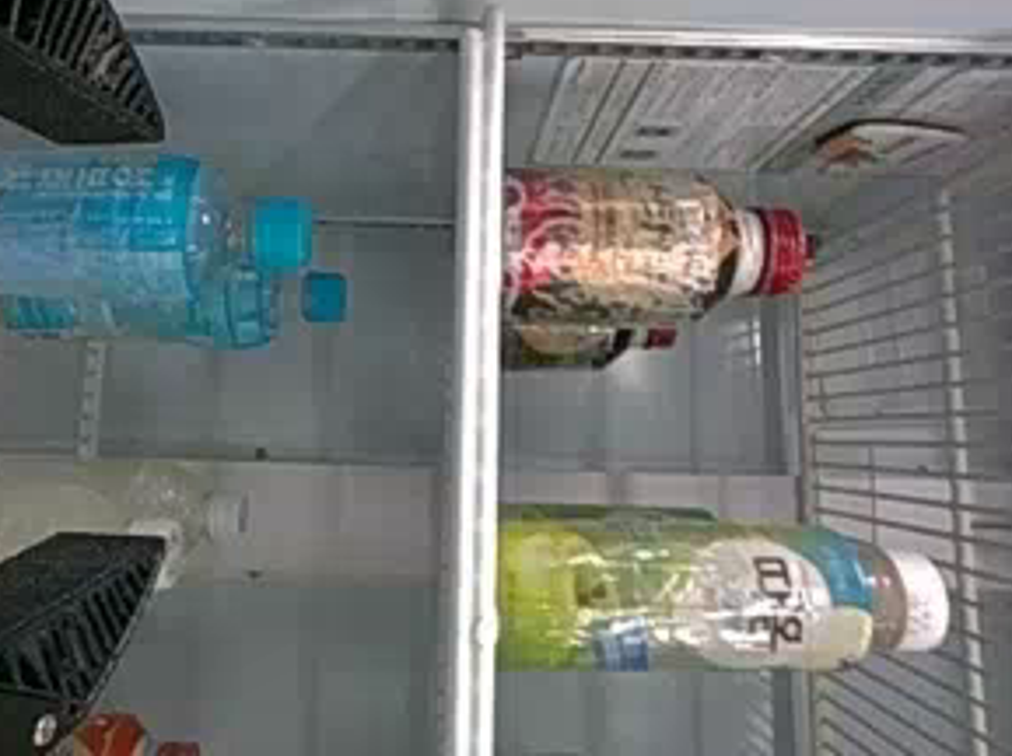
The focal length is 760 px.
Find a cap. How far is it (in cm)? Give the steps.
Pixel: (281, 232)
Opposite edges: (283, 201), (283, 271)
Size in the image = 271 - 201 = 70 px
Actual size ≈ 3.0 cm
Depth = focal length × actual size / size in the image = 760 × 3.0 / 70 = 32.6 cm
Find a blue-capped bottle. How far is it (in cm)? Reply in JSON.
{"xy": [64, 222], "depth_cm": 30.8}
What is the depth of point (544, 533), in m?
0.297
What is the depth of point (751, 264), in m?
0.308
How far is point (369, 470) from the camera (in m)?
0.596
